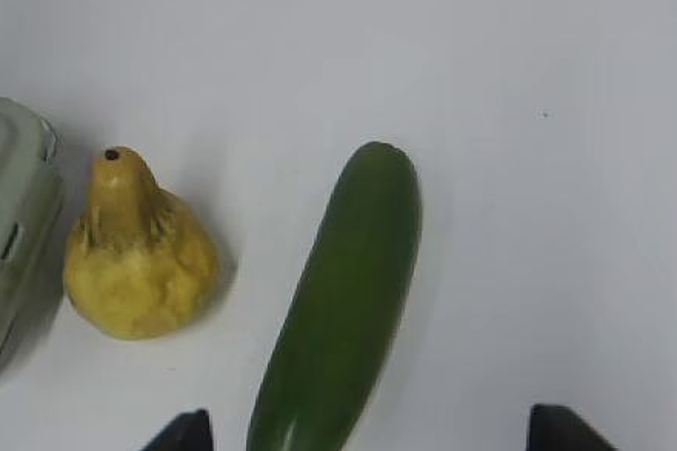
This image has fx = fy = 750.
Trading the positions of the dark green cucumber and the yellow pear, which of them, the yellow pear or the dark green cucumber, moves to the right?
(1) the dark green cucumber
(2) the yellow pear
2
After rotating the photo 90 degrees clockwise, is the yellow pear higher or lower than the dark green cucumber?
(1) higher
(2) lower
1
